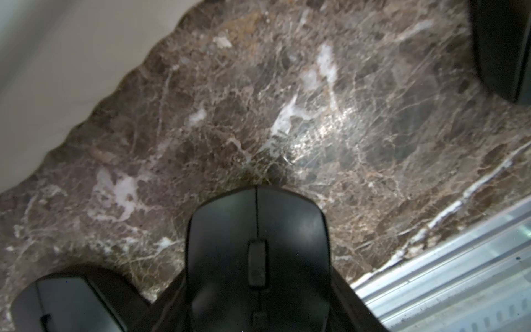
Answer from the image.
In this wrist-cam shot, is the black mouse at (x=83, y=299) on the left or the right side of the fingers? Tell me briefly.
=> Left, judging by the image.
How much up-down offset separates the black mouse at (x=83, y=299) from the TCP's approach line in the tool frame? Tell me briefly.
=> Move 0.6 inches down.
